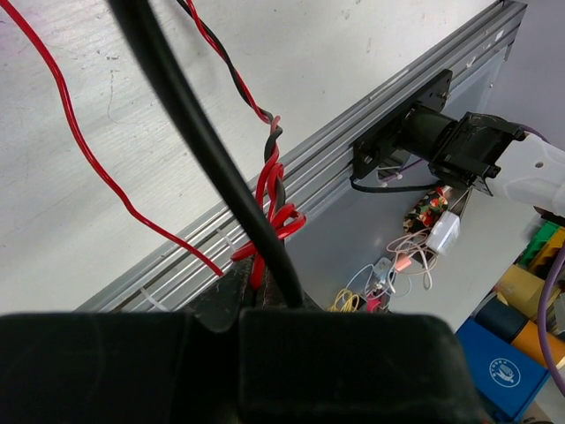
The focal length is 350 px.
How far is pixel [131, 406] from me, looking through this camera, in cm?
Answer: 3.0 cm.
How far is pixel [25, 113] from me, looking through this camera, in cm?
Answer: 18.5 cm.
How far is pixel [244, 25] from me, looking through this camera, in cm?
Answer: 24.3 cm.
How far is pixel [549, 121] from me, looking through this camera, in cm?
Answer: 62.0 cm.
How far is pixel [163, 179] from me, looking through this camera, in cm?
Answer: 27.0 cm.
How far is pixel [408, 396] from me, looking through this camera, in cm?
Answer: 3.0 cm.
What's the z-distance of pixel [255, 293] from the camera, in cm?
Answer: 9.5 cm.
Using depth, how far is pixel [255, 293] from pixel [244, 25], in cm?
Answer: 21.5 cm.
